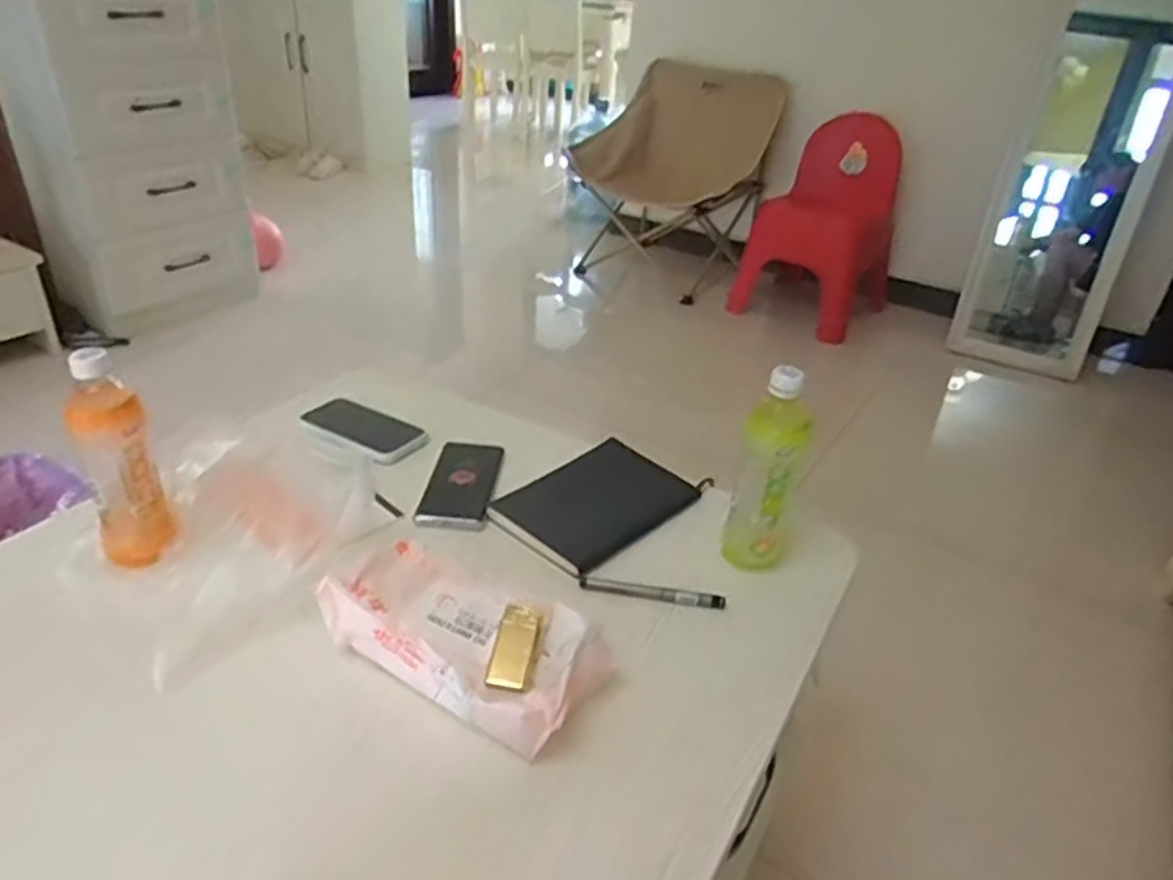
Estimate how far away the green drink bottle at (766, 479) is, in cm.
77.4
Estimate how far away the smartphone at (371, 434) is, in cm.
97.2
